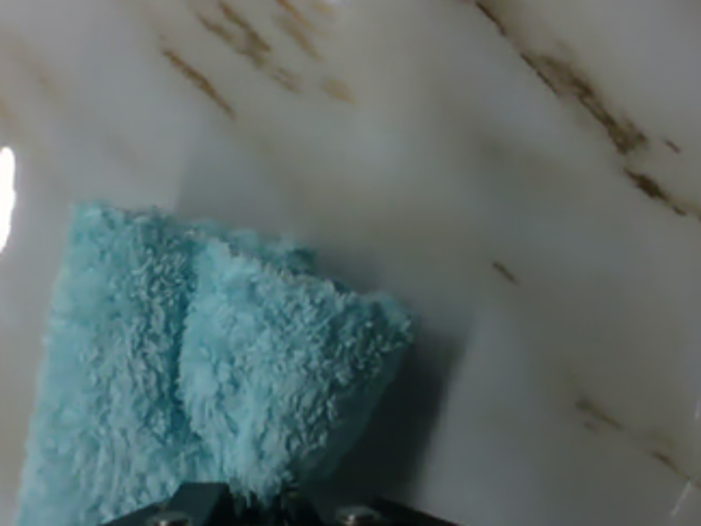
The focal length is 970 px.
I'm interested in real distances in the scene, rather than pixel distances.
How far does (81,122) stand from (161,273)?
93 mm

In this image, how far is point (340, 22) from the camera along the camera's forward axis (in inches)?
10.96

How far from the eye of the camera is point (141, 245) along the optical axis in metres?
0.210

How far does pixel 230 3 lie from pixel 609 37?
0.107 metres

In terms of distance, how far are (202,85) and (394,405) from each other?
107mm

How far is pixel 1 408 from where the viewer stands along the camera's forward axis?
281 millimetres

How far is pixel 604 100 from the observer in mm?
275

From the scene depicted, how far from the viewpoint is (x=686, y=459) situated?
27.3 cm

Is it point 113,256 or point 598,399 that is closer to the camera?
point 113,256

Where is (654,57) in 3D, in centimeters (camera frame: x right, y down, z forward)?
(8.3, -5.7, 27.4)

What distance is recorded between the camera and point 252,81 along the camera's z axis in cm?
27.9

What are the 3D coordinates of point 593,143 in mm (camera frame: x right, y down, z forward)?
(67, -33, 275)

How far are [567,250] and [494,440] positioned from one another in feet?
0.185

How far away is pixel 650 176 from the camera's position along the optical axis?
274 millimetres

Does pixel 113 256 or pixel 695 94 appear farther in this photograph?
pixel 695 94

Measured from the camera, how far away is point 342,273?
27.7cm
